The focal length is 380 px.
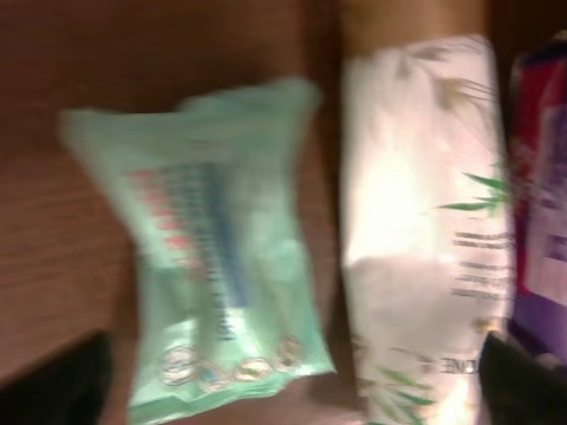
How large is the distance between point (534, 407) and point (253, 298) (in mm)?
96

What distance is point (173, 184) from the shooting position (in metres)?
0.136

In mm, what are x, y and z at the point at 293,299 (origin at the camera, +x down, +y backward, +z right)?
(34, -150, 4)

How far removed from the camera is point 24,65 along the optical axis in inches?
5.82

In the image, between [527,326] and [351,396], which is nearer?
[527,326]

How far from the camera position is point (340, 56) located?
0.536 feet

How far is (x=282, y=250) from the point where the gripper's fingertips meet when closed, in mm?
56

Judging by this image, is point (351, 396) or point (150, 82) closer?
point (150, 82)

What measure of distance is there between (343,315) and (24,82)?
6.47 inches

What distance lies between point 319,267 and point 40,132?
0.418ft

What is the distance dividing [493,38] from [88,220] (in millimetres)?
196

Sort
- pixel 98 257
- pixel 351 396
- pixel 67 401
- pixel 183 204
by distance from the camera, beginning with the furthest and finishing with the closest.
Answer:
pixel 351 396, pixel 98 257, pixel 183 204, pixel 67 401

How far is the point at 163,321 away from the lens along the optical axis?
0.486 feet

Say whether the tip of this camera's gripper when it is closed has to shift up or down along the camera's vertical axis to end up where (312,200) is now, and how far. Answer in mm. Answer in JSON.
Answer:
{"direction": "up", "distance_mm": 40}

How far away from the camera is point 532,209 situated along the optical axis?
15.7 cm

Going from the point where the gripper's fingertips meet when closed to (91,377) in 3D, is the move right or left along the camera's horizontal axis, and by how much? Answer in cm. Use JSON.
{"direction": "left", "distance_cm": 4.3}

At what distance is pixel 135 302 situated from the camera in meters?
0.165

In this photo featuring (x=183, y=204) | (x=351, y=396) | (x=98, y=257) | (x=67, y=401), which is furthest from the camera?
(x=351, y=396)

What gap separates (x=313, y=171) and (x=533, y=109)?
0.095 metres

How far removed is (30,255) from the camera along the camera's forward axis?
0.513 ft

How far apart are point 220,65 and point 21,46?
75 millimetres

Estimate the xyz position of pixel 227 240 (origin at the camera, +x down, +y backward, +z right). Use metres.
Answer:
(0.010, -0.140, -0.020)

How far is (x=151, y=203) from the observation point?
13.7 centimetres

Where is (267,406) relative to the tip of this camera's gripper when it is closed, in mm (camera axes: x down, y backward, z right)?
(56, -84, -9)

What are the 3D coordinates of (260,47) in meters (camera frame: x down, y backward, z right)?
(-0.068, -0.159, -0.010)

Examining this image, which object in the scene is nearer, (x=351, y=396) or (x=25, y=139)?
(x=25, y=139)

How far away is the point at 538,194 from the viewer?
15.4 centimetres
